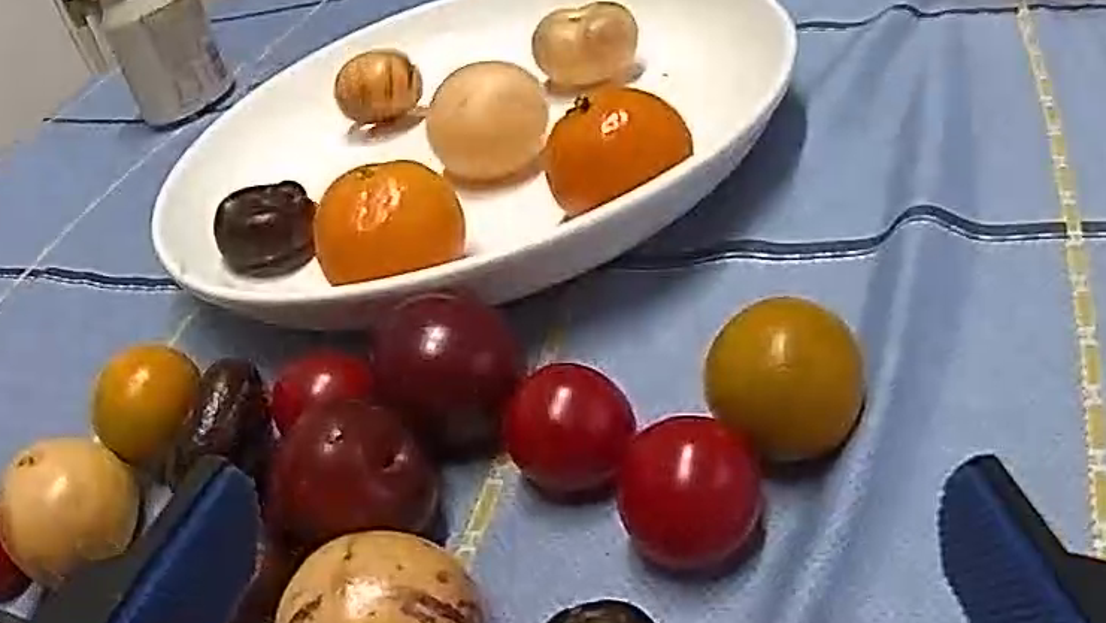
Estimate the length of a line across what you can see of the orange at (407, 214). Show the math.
Actual size ≈ 4.6 cm
Edges: (314, 234), (460, 203)
Size in the image = √((460 − 314)² + (234 − 203)²) = 149 px
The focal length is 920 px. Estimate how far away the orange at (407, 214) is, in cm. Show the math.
Depth = focal length × actual size ÷ size in the image = 920 × 4.6 ÷ 149 = 28.4 cm
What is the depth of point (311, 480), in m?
0.199
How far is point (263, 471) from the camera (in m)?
0.226
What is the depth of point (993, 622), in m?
0.091
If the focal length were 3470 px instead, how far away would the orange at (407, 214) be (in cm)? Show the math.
Depth = focal length × actual size ÷ size in the image = 3470 × 4.6 ÷ 149 = 107.1 cm
